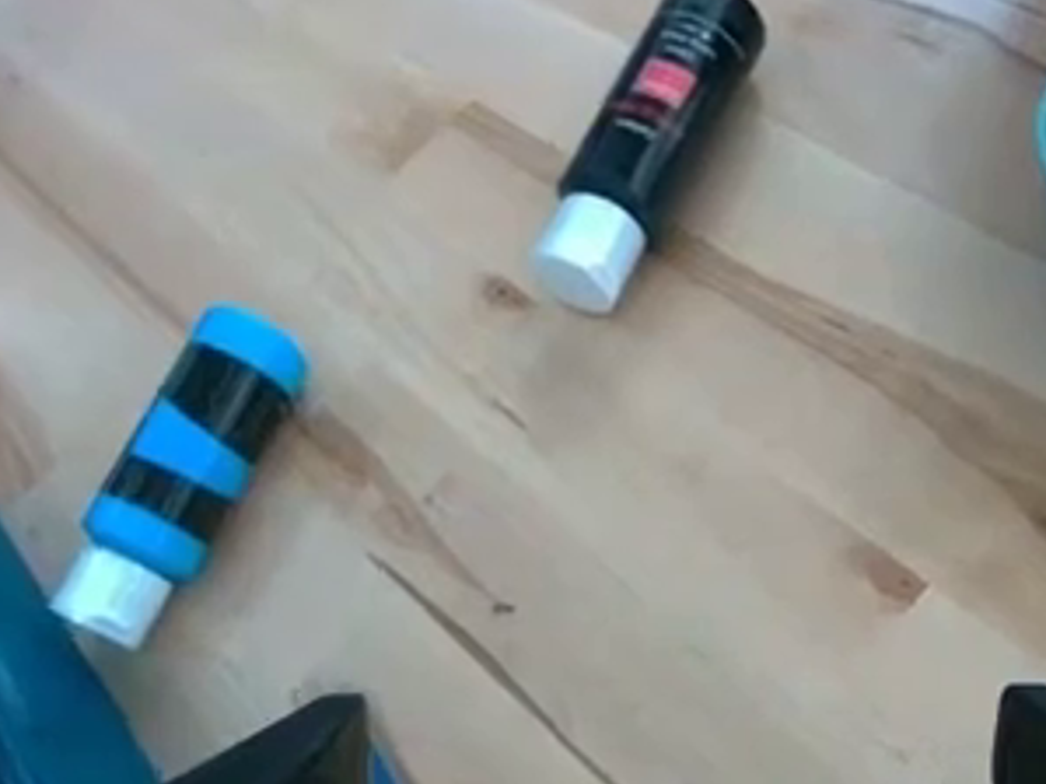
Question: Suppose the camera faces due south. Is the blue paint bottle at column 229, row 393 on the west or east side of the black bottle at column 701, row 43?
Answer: East.

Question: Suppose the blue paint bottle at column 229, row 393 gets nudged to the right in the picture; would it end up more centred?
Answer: Yes.

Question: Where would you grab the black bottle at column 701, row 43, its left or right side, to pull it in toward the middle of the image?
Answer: Left.

